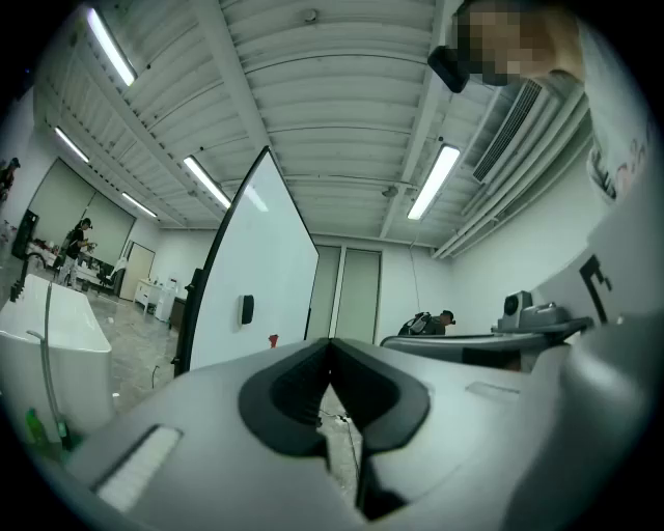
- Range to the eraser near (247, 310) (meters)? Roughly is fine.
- Estimated at 0.5 meters.
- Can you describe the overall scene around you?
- You are in a large, bright indoor workspace with a white ceiling and long tube lights. A big whiteboard stands in the middle, with your dark gripper jaws in front of it. Several people are around the room, including one close by at the upper right, and there are desks with equipment in the background on the left.
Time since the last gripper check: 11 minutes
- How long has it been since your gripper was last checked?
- 11 minutes
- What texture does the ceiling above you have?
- Ridged, corrugated panels
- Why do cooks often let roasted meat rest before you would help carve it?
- Resting helps the meat hold on to its juices when it is cut.
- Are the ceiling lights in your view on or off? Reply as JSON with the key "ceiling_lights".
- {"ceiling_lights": "on"}
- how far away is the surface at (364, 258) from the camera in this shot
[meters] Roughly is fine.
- 2.9 meters, roughly.
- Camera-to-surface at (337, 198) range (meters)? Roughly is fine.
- Its depth is about 2.2 meters.
